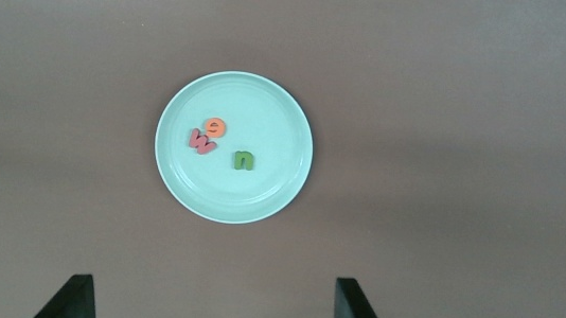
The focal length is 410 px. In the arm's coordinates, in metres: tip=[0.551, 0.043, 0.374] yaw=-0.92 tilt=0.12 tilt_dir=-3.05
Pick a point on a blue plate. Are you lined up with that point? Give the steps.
Blue plate: pixel (267, 125)
Going straight down, the gripper lands at: (251, 122)
Gap right in the image: about 0.021 m
Gap up in the image: about -0.004 m
Image right, in the arm's axes = (cos(yaw), sin(yaw)) = (cos(-0.92), sin(-0.92)) = (0.606, -0.796)
Image up, in the arm's axes = (-sin(yaw), cos(yaw)) = (0.796, 0.606)
Move = gap right * image right + gap up * image up = 0.021 * (0.606, -0.796) + (-0.004) * (0.796, 0.606) = (0.010, -0.019) m
Goal = tip + move = (0.551, 0.043) + (0.010, -0.019) = (0.561, 0.024) m
Distance to move = sqrt(0.010^2 + (-0.019)^2) = 0.021 m
Lined up (within 0.02 m)? 0.021 >= 0.02, so no
